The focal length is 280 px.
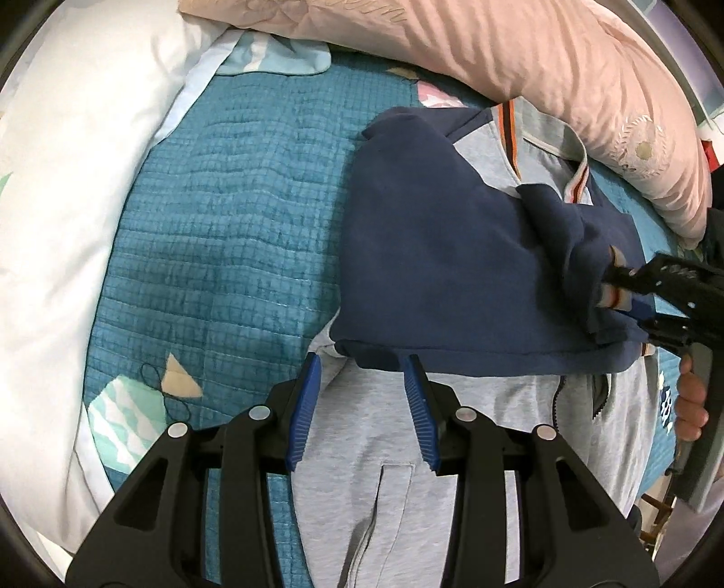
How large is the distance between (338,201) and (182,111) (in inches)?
7.45

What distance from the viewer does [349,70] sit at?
235 mm

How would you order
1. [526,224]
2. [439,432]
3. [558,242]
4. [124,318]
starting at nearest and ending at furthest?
[439,432]
[124,318]
[558,242]
[526,224]

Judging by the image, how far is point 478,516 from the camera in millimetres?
39

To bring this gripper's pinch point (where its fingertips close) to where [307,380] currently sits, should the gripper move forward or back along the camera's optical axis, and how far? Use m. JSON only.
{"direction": "back", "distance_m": 0.040}

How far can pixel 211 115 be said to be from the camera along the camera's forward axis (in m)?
0.193

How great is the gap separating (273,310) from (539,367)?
0.198 m

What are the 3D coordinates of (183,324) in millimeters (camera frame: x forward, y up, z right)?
(156, -22, -118)

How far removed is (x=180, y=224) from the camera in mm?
167

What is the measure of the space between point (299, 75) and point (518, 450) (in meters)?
0.337

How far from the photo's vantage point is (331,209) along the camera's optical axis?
0.641ft

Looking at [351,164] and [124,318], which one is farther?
[351,164]

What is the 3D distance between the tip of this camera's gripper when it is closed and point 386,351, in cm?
3.0

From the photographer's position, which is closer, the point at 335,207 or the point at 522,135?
the point at 335,207

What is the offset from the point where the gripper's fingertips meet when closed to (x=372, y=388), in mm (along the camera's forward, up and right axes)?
(32, -24, 7)

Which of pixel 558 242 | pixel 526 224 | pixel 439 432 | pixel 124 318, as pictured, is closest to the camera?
pixel 439 432

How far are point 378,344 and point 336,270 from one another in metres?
0.060

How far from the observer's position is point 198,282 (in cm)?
16.5

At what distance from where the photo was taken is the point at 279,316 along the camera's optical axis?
0.170 metres

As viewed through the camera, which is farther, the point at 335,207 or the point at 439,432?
the point at 335,207

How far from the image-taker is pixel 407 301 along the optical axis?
0.556 feet

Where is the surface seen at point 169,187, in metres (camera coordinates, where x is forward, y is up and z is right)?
(0.171, 0.083, -0.152)

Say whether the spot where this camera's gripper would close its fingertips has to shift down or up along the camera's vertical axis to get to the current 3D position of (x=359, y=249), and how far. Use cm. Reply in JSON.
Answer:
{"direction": "up", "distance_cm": 6.1}

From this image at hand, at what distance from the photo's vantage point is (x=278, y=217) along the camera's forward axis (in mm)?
183

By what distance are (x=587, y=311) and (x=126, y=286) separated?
35.7cm

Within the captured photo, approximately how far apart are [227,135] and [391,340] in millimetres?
209

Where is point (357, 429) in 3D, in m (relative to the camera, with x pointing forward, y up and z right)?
(0.153, -0.083, -0.002)
